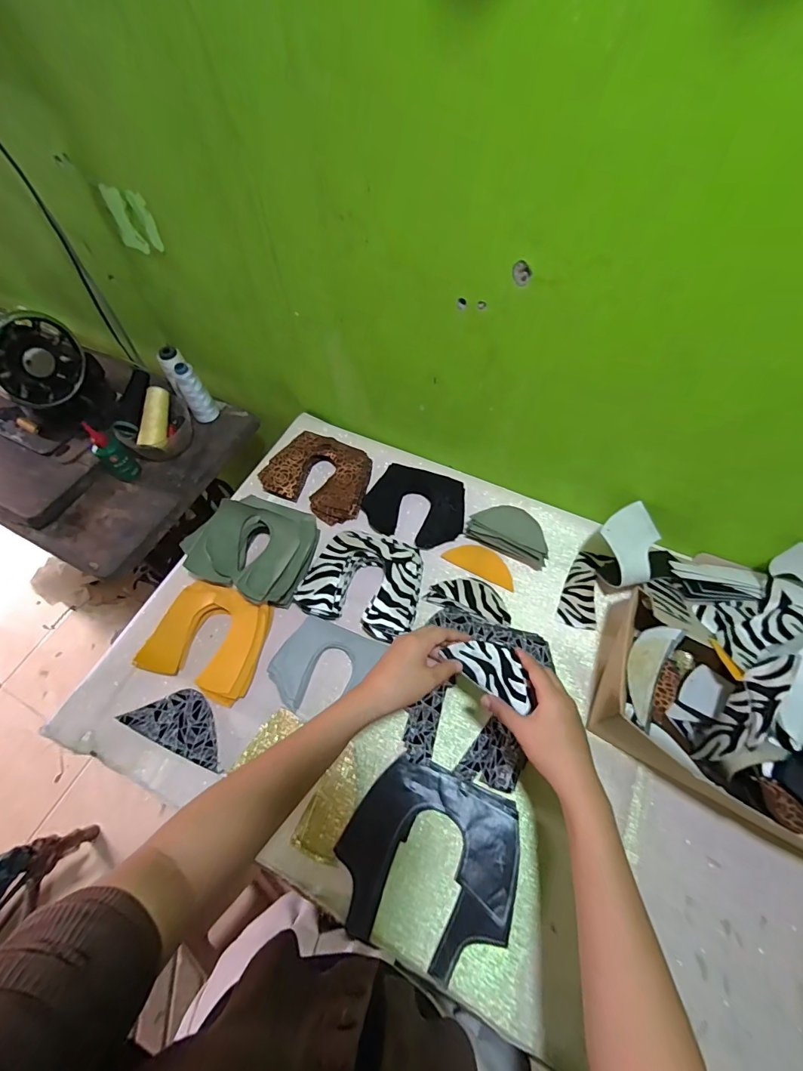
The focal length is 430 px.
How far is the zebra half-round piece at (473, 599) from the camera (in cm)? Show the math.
Opposite edges: (428, 590), (511, 617)
Actual span: about 12.4 cm
Apparent span = sqrt((511 - 428)^2 + (617 - 590)^2) = 87 px
Distance = focal length * actual span / apparent span = 430 * 12.4 / 87 = 61.3 cm
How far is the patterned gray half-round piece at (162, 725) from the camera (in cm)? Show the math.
Opposite edges: (117, 717), (218, 767)
Actual span: about 14.6 cm
Apparent span = sqrt((218 - 117)^2 + (767 - 717)^2) = 113 px
Distance = focal length * actual span / apparent span = 430 * 14.6 / 113 = 55.6 cm
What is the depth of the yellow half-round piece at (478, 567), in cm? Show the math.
Opposite edges: (443, 552), (514, 588)
Actual span: about 12.0 cm
Apparent span = sqrt((514 - 443)^2 + (588 - 552)^2) = 80 px
Distance = focal length * actual span / apparent span = 430 * 12.0 / 80 = 64.5 cm
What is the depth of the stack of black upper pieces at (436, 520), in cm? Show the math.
Opposite edges: (361, 506), (464, 506)
Actual span: about 16.6 cm
Apparent span = 464 - 361 = 103 px
Distance = focal length * actual span / apparent span = 430 * 16.6 / 103 = 69.3 cm
